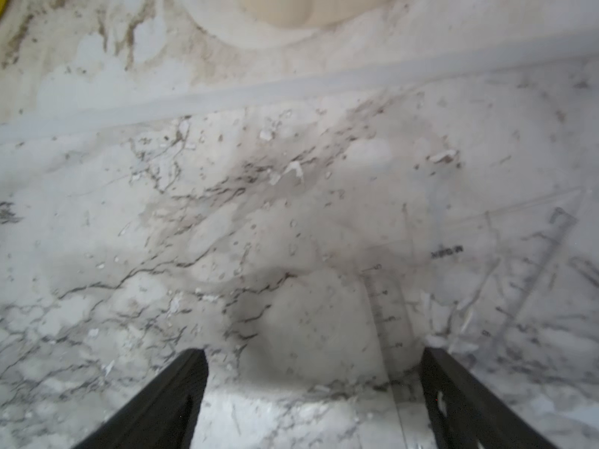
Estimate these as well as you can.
[request] What's the camera depth reading for pixel [505, 271] in mm?
[reply] 93 mm
[request] what depth is pixel [380, 248] at
[mm]
[reply] 102 mm
[request] So how far is pixel [308, 344] from pixel [505, 271] in mm?
[reply] 81 mm
[request] camera to pixel [94, 17] distance pls
[mm]
[reply] 113 mm
